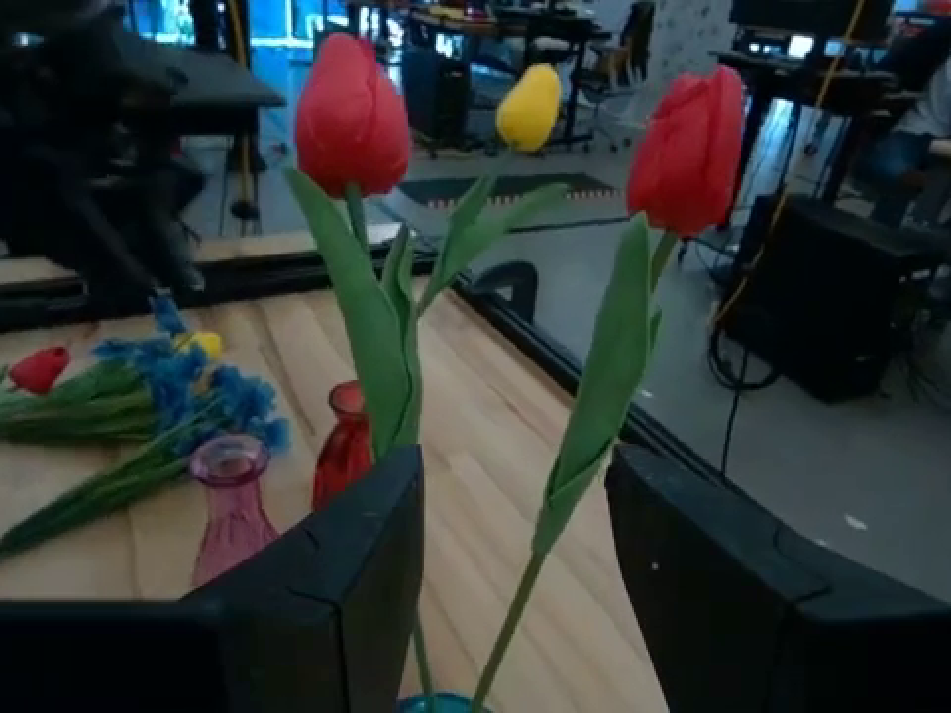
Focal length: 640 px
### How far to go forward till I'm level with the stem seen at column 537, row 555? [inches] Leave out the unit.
3.3

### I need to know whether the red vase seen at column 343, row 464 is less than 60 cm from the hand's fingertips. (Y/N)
Y.

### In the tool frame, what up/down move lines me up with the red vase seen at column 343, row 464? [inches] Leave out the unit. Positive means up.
-5.9

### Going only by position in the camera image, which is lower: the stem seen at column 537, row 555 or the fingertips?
The stem seen at column 537, row 555.

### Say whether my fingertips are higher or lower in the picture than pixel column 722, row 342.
Lower.

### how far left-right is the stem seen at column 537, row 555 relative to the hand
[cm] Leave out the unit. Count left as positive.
-1.5

